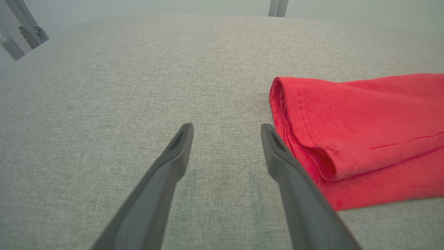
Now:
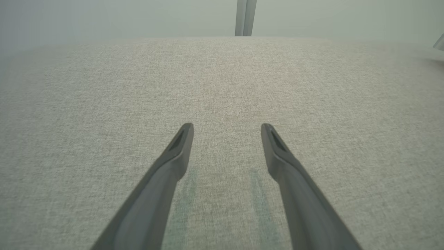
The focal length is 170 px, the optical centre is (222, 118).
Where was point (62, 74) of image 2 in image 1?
[139, 32]
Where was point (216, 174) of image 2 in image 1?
[262, 93]
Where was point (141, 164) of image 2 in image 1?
[210, 84]
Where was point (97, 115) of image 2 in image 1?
[173, 56]
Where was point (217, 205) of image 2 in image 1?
[263, 108]
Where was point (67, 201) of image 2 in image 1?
[164, 98]
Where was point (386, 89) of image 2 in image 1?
[403, 60]
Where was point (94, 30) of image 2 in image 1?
[143, 9]
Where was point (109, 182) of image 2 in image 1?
[190, 91]
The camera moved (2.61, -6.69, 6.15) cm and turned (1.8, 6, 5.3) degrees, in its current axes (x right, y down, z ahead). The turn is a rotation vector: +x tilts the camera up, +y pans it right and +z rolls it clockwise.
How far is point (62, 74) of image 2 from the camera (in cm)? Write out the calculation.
In image 1: (139, 32)
Lens distortion: too large to triangulate
Estimated depth ≈ 21.7 cm
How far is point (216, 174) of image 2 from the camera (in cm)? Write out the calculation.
In image 1: (262, 93)
Lens distortion: small
With the camera's turn undone = (262, 93) rotated by (-1.8, -6, -5.3) degrees = (241, 96)
Parallax in y = 96 - 174 = -78 px
Pixels from centre = 96 - 118 = -22 px
Depth = (focal length · move down - pixels from centre · move ahead) / parallax = (170 · (-6.69) - (-22) · 6.15) / (-78) = (-1137.3 - (-135.3)) / (-78) = -1002 / (-78) = 12.8 cm
